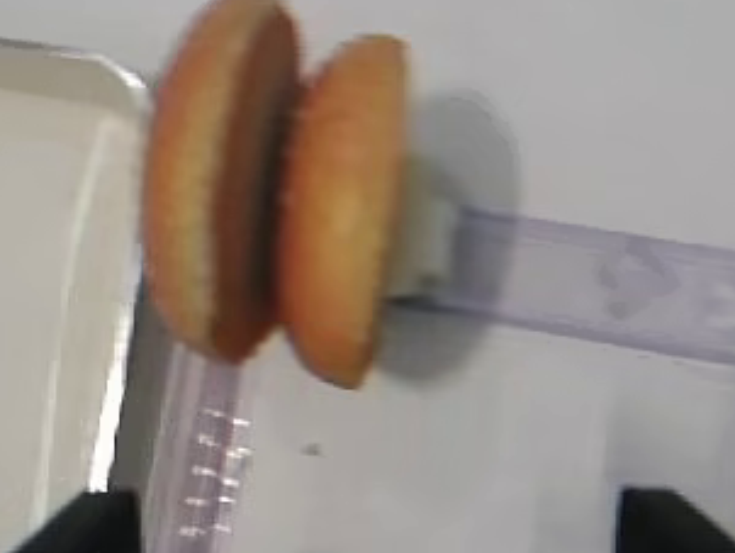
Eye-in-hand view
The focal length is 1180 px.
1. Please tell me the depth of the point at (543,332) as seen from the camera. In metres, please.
around 0.355 m
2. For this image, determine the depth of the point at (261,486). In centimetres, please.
around 36.1 cm
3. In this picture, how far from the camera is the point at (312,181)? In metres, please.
around 0.274 m
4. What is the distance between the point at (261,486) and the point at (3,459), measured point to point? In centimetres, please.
around 8.4 cm
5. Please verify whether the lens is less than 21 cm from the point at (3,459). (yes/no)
no
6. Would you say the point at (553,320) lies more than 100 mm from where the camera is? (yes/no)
yes
